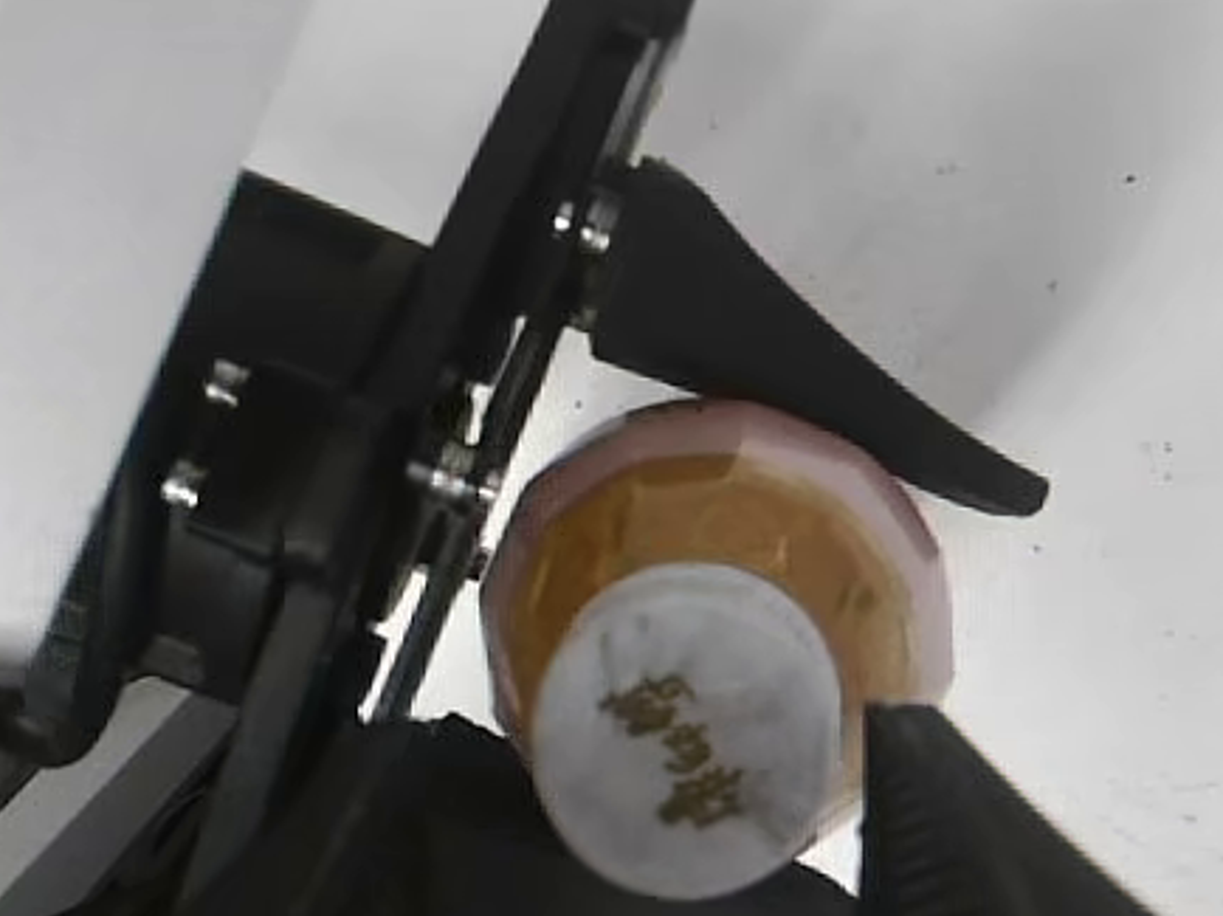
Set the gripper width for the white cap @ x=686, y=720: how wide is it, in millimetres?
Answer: 28 mm.
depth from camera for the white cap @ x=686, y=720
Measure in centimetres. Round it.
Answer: 12 cm.
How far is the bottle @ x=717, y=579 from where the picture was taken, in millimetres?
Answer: 126 mm.
